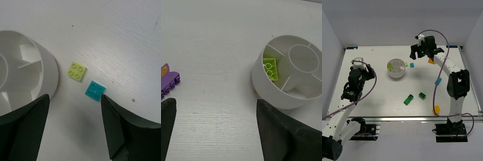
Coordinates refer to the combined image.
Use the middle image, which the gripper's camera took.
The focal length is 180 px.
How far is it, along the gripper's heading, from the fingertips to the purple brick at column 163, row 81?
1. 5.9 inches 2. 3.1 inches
1.
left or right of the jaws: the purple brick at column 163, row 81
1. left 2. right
1.
